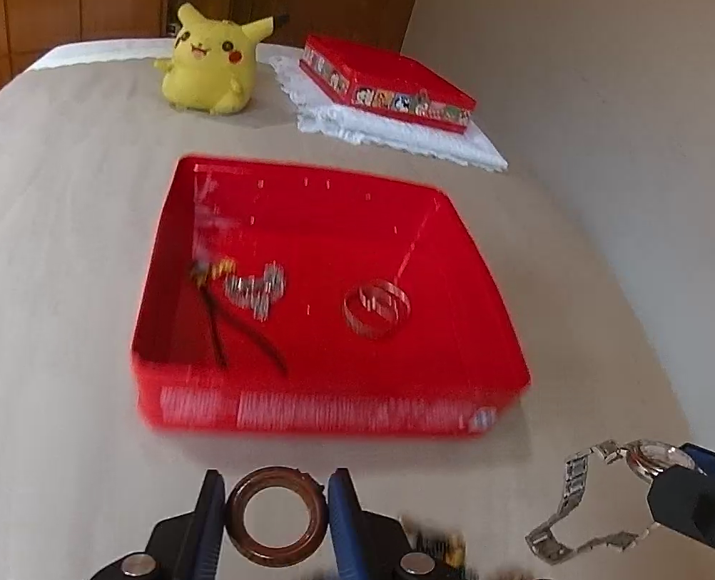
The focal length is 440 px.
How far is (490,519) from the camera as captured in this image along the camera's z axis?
0.878 ft

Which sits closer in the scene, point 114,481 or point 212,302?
point 114,481

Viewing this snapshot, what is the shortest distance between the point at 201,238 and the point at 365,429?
227 millimetres

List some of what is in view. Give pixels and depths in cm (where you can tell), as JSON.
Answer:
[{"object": "brown ring", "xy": [274, 517]}, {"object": "red tray", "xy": [326, 415], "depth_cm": 25.1}]

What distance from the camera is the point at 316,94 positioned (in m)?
0.657

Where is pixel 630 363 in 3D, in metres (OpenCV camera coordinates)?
(0.344, 0.072, 0.462)

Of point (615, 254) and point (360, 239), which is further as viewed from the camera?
point (615, 254)

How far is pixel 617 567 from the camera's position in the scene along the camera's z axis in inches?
10.50

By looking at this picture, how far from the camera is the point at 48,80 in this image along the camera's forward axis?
1.925 feet

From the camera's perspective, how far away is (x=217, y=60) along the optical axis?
0.496 meters

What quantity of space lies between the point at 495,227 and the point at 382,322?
0.898 feet

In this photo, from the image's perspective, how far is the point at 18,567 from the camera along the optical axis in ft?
0.491

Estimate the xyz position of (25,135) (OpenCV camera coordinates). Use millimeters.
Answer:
(-427, -238, 441)

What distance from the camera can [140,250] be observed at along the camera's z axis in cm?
34.4

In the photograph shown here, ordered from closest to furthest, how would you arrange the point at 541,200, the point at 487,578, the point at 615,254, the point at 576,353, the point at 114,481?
1. the point at 114,481
2. the point at 487,578
3. the point at 576,353
4. the point at 541,200
5. the point at 615,254

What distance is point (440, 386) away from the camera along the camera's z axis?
0.251 m

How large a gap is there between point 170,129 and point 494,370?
0.477 meters

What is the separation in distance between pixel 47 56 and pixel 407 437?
3.409ft
